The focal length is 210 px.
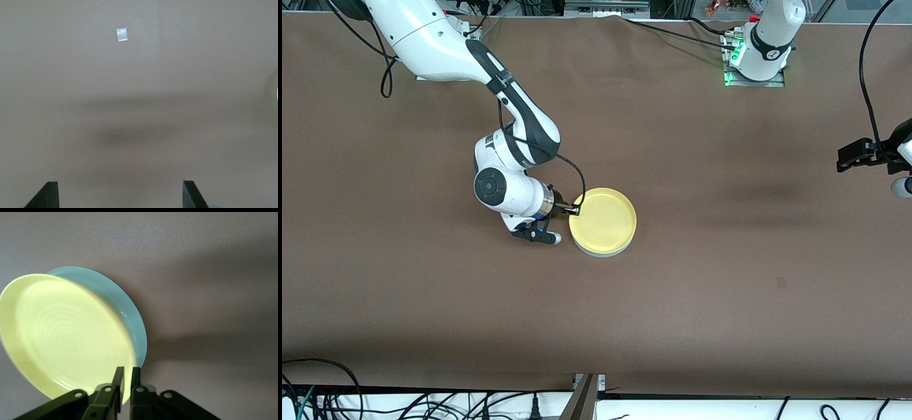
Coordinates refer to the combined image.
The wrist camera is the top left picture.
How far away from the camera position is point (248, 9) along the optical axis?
0.51 m

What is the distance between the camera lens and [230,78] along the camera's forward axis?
55.0 cm

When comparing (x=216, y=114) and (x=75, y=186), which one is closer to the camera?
(x=216, y=114)

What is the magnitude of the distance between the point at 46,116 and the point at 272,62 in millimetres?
607

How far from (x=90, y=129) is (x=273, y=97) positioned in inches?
19.66

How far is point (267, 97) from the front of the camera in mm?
563

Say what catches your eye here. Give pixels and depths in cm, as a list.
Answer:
- small pale tag [122,34]: 52.0 cm

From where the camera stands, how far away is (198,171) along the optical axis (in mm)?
606

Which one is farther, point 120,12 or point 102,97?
point 102,97

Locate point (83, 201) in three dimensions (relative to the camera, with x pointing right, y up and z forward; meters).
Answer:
(-0.165, -0.292, 0.623)

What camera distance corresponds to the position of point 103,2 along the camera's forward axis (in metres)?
0.50

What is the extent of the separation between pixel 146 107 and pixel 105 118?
0.12 metres

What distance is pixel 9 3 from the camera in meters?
0.50

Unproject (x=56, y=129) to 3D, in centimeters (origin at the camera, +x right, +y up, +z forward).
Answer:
(-22.7, -7.0, 57.1)

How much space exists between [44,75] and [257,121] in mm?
582

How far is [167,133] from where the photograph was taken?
579 mm

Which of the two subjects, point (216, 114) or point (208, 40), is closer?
point (208, 40)

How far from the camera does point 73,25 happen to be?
513 mm
